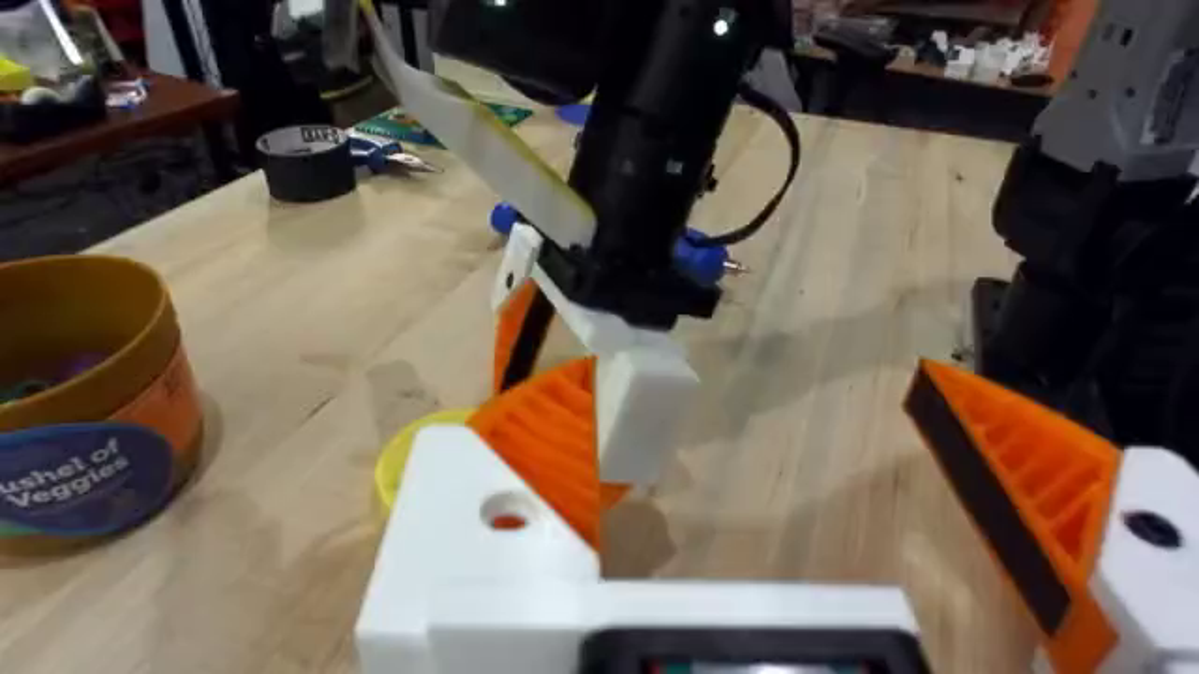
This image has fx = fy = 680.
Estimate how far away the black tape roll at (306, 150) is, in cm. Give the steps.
Physical span ~ 7.8 cm
Opposite edges: (265, 171), (348, 155)
Apparent span = sqrt((348 - 265)**2 + (171 - 155)**2) = 85 px
Depth = focal length * physical span / apparent span = 680 * 7.8 / 85 = 62.4 cm
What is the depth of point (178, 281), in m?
0.547
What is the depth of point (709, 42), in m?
0.246
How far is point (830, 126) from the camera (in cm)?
87.4
